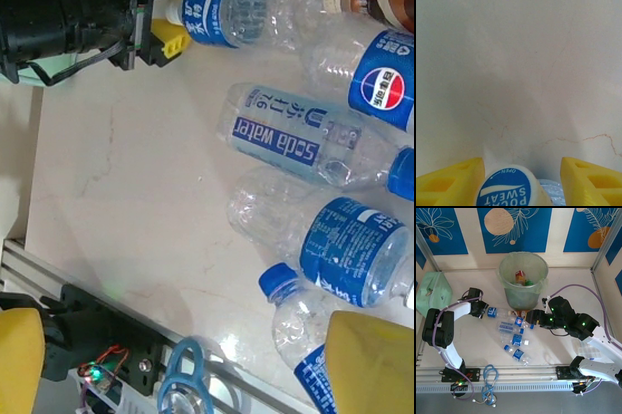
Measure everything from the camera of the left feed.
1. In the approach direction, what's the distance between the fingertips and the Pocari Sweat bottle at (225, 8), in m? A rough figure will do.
It's 0.32 m.
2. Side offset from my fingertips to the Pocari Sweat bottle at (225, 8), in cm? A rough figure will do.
4 cm to the right or so.
